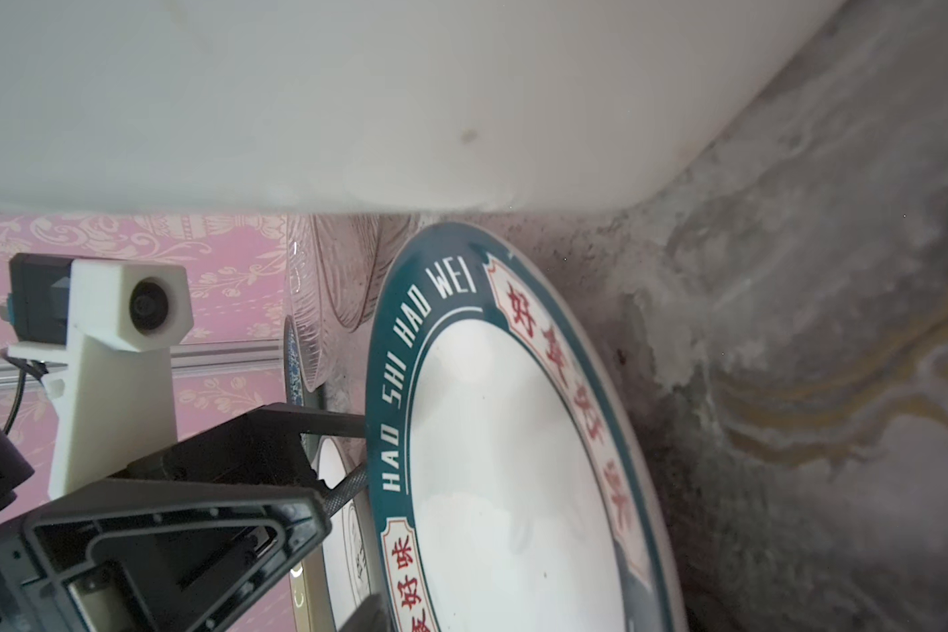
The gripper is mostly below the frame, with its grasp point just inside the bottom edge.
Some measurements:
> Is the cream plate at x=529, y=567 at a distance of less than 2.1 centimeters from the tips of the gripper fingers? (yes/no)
no
